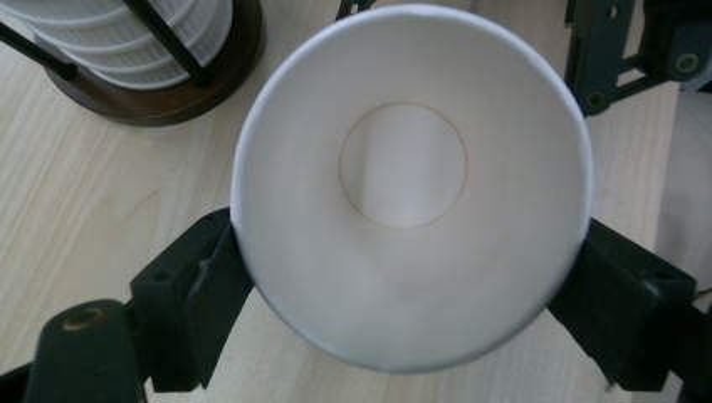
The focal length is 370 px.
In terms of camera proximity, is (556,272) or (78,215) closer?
(556,272)

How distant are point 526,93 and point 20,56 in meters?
0.24

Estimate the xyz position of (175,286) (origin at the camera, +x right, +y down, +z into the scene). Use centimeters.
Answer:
(-3.0, 1.4, 6.1)

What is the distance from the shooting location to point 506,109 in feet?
0.27

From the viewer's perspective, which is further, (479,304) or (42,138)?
(42,138)

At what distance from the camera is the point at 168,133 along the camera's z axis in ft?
0.59

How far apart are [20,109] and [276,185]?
18.0cm

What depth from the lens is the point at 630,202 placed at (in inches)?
6.92

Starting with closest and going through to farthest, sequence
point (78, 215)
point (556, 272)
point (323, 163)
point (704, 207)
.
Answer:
1. point (556, 272)
2. point (323, 163)
3. point (78, 215)
4. point (704, 207)

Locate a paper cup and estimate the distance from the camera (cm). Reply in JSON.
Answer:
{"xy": [412, 187], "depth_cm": 11.2}

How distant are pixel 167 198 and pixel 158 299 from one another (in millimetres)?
129

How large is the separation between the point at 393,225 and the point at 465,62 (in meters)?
0.06

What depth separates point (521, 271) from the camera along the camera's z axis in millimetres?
83

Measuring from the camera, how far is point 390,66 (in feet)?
0.27

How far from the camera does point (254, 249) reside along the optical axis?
82 mm

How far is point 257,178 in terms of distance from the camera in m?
0.08

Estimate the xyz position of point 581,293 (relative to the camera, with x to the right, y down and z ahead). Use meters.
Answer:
(0.046, 0.019, 0.074)

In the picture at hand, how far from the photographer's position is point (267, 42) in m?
0.19
